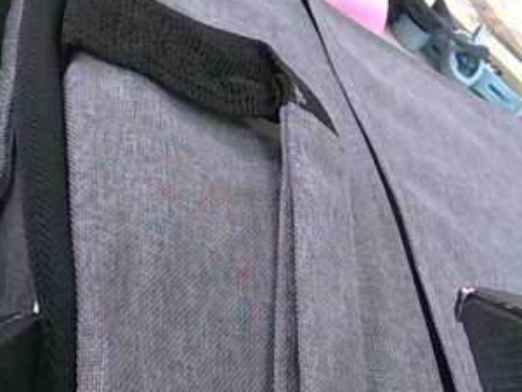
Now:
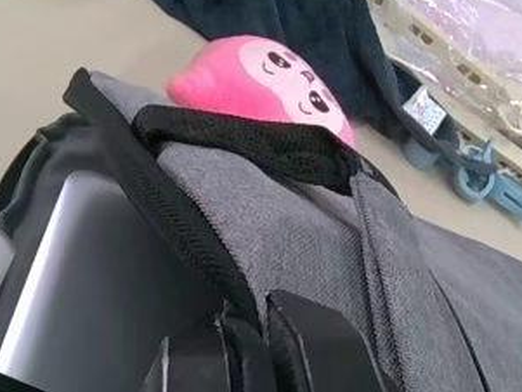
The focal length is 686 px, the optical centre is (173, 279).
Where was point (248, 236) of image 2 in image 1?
moved
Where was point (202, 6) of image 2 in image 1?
out of view
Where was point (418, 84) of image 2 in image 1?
out of view
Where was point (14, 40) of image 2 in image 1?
out of view
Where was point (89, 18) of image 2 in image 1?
out of view
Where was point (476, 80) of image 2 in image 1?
out of view
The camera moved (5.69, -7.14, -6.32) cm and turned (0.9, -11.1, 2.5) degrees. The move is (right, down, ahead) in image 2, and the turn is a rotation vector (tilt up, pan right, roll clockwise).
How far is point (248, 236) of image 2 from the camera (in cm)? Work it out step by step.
In image 1: it moved, so can't triangulate
Depth by eye: about 11.2 cm
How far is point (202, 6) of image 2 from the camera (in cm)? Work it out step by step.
In image 1: out of view, so can't triangulate
Depth by eye: about 44.5 cm
